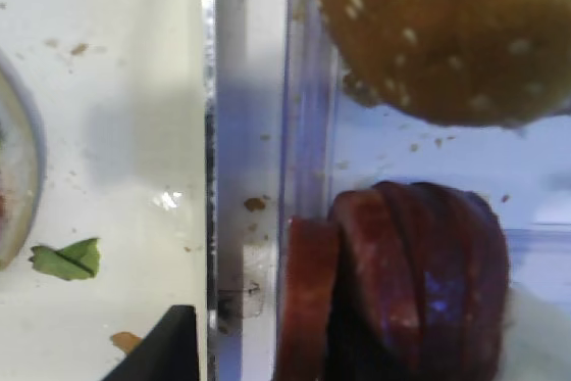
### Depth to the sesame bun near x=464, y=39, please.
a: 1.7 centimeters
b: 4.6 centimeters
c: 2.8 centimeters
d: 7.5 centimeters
d

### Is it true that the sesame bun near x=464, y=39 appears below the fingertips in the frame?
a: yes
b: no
b

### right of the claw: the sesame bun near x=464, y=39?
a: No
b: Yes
b

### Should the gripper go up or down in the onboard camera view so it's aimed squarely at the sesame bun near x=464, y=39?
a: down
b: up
b

